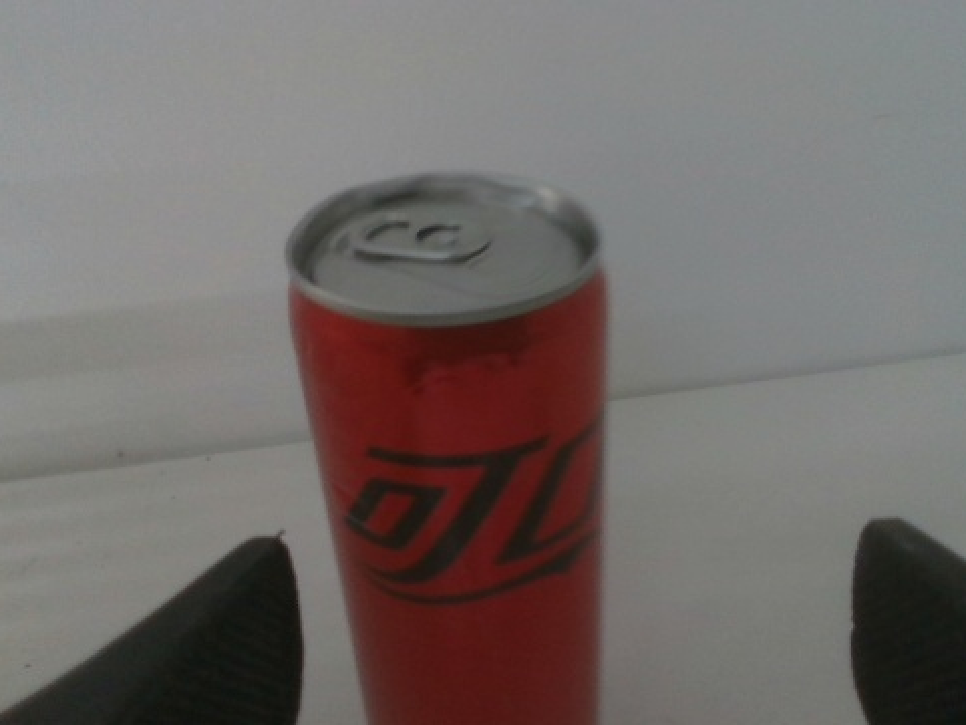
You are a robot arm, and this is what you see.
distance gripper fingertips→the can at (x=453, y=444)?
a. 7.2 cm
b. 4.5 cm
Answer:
a
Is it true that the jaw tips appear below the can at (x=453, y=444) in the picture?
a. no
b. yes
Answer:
b
